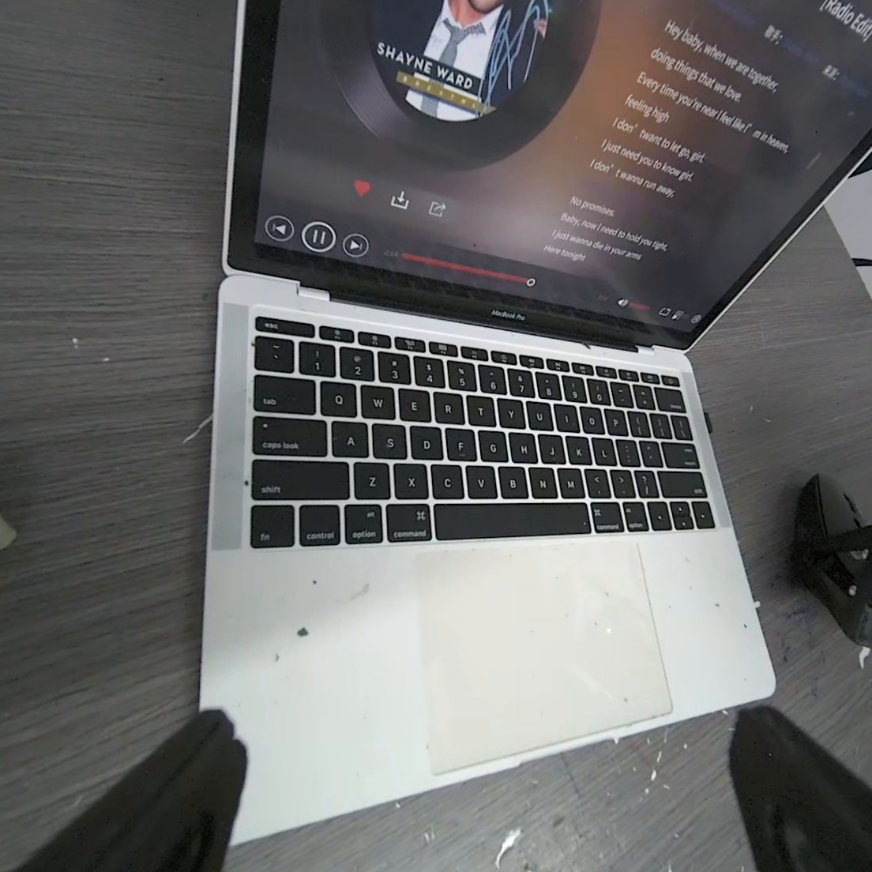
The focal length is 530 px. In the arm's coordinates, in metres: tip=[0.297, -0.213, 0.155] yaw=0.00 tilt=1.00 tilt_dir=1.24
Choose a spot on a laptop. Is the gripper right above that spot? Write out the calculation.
Laptop: at (328, 683)
Where the gripper would land: (318, 726)
Gap right in the picture ≈ 0.002 m
Gap up in the picture ≈ 0.015 m
Picture right, in the arm's axes = (cos(yaw), sin(yaw)) = (cos(0.00), sin(0.00)) = (1.000, 0.000)
Picture up, in the arm's axes = (-sin(yaw), cos(yaw)) = (0.000, 1.000)
Move = gap right · picture right + gap up · picture up = 0.002 · (1.000, 0.000) + 0.015 · (0.000, 1.000) = (0.002, 0.015) m
New position = tip + move = (0.297, -0.213) + (0.002, 0.015) = (0.299, -0.198) m
Length of the move = √(0.002² + 0.015²) = 0.015 m
Lined up (within 0.02 m)? 0.015 < 0.02, so yes
